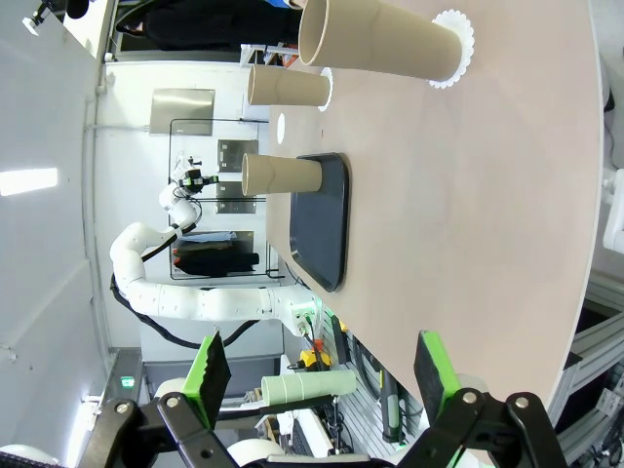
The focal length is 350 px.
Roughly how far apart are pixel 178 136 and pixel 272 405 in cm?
399.3

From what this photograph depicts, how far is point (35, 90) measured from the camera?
1.979 meters

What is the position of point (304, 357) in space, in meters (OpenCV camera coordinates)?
(-0.031, 0.371, 1.122)

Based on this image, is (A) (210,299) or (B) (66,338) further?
(B) (66,338)

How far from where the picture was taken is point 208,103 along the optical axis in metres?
4.098

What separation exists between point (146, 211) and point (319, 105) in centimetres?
400.9

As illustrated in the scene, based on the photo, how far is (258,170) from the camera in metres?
0.668

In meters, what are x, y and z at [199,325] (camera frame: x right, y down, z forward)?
(-1.558, 1.098, 4.553)

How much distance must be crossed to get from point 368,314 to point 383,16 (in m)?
0.424

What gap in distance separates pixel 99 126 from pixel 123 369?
10.645ft

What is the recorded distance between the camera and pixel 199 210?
1.407 meters

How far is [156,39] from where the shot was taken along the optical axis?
2.026 m

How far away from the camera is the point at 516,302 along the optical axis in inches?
10.81

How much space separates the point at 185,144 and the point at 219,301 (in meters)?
3.593

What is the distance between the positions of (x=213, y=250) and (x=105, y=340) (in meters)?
1.999

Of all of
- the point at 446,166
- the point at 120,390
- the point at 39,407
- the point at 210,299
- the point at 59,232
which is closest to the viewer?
the point at 446,166

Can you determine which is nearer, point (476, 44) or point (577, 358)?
point (577, 358)

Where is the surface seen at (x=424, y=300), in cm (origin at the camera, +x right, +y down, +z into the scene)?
(13.3, 6.8, 40.8)

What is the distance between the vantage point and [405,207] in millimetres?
446

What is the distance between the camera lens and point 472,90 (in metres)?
0.310

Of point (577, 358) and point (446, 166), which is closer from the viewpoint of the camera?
point (577, 358)

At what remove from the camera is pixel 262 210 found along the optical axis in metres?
4.554

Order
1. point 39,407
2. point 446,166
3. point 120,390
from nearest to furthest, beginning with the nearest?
point 446,166
point 39,407
point 120,390
